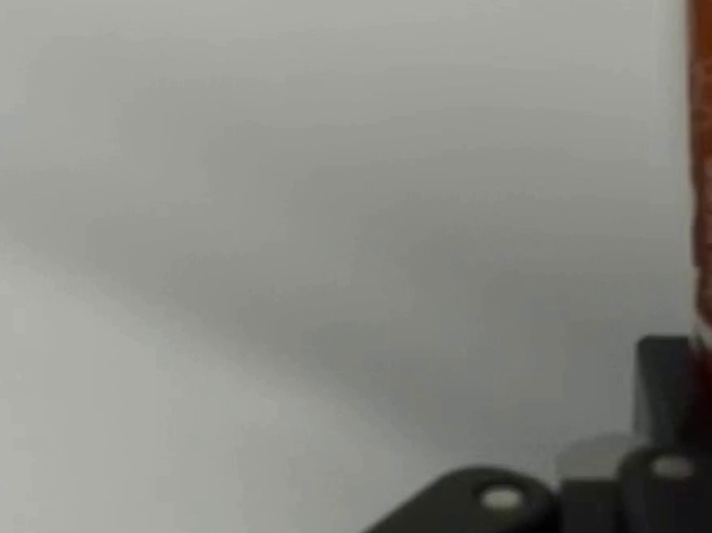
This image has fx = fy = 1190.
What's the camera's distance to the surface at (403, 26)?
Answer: 7.3in
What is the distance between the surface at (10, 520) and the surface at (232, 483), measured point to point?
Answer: 1.7in
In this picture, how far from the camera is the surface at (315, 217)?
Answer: 7.9in
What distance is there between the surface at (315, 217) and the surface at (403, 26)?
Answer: 1.4in
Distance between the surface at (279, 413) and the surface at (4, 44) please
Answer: 3.0in
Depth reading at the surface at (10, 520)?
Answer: 9.2in
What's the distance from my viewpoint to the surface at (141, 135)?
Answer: 7.9in
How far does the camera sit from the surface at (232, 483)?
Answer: 8.8in
